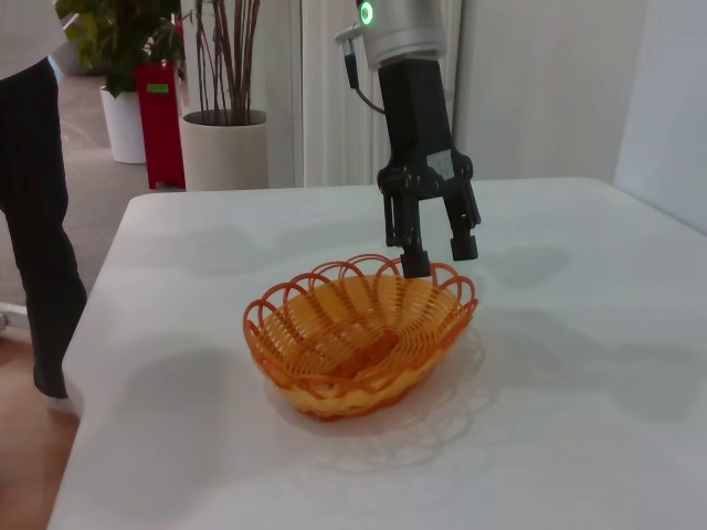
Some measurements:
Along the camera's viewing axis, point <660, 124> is 76.7 cm out.
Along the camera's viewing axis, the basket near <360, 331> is 46.9 cm out.
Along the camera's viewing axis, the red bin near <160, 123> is 254.3 cm out.
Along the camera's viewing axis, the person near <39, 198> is 119.1 cm out.
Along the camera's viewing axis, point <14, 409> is 144.4 cm out.
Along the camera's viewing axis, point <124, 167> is 294.2 cm out.
